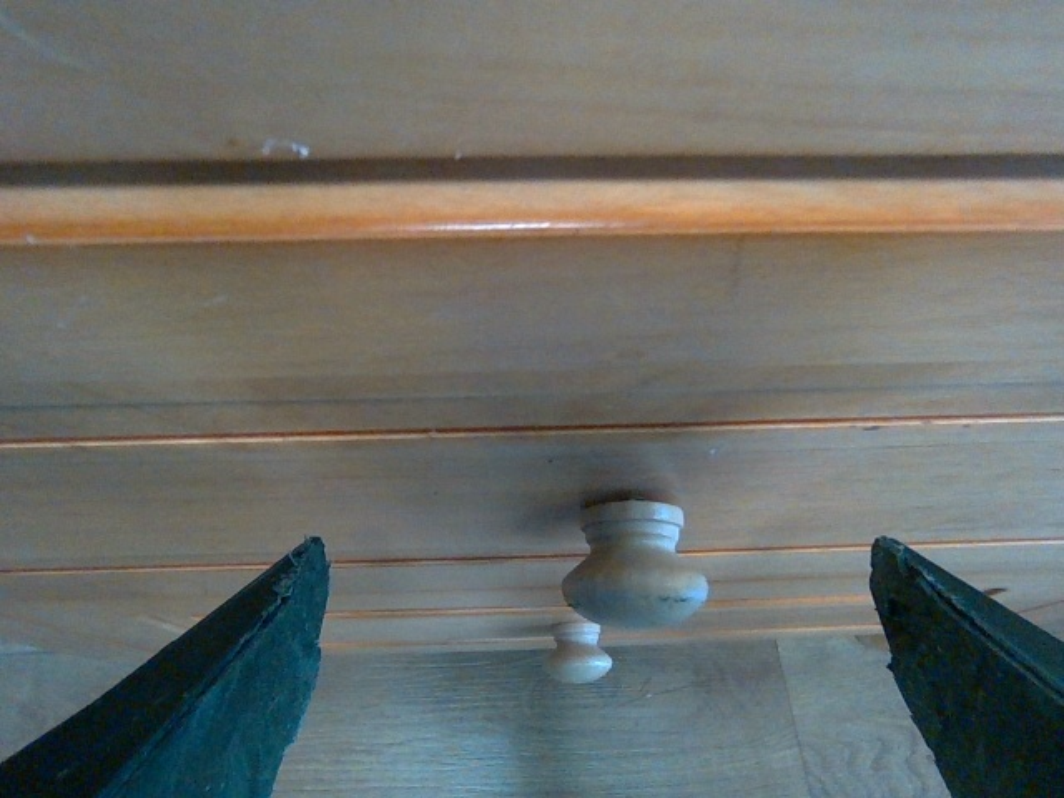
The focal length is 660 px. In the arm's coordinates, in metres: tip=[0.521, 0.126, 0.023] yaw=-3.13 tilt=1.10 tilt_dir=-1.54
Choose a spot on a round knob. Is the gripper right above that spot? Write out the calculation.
Round knob: pixel (634, 582)
Where the gripper would land: (582, 580)
Gap right in the picture ≈ 0.009 m
Gap up in the picture ≈ -0.001 m
Picture right, in the arm's axes = (cos(yaw), sin(yaw)) = (cos(-3.13), sin(-3.13)) = (-1.000, -0.012)
Picture up, in the arm's axes = (-sin(yaw), cos(yaw)) = (0.012, -1.000)
Move = gap right × picture right + gap up × picture up = 0.009 × (-1.000, -0.012) + (-0.001) × (0.012, -1.000) = (-0.009, 0.001) m
Target = tip + move = (0.521, 0.126) + (-0.009, 0.001) = (0.512, 0.127) m
Length of the move = √((-0.009)² + 0.001²) = 0.009 m
Lined up (within 0.02 m)? 0.009 < 0.02, so yes
